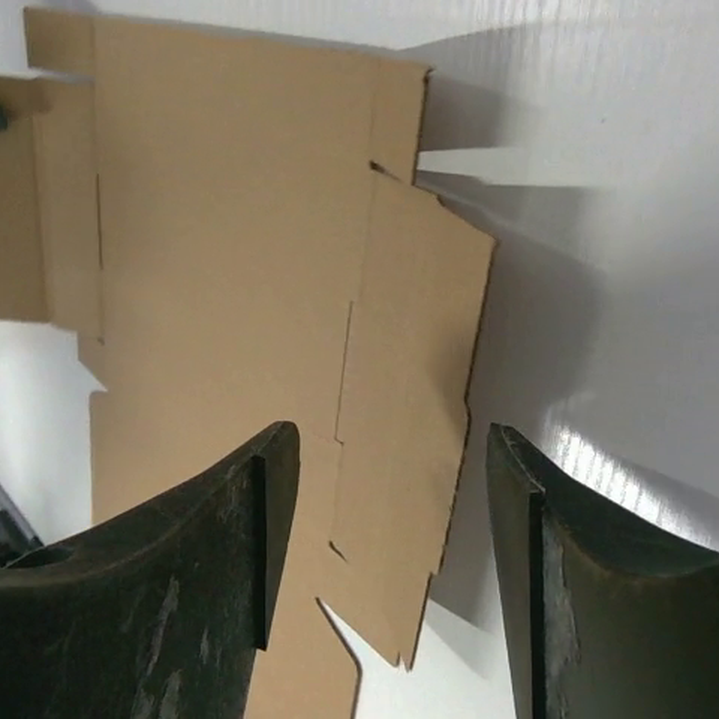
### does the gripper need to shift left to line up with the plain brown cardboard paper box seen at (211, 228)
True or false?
True.

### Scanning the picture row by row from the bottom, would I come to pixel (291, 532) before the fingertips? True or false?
True.

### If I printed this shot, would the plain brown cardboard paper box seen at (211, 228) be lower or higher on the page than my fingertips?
Higher.

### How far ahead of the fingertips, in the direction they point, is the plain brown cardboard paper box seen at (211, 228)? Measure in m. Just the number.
0.122

